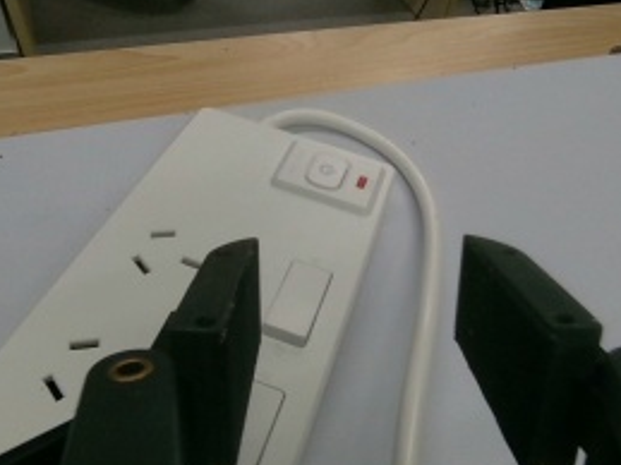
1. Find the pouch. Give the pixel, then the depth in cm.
Not in view
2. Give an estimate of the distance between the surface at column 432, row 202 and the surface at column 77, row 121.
18.5 centimetres
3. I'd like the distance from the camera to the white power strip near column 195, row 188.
18.7 centimetres
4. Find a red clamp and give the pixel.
Not in this picture
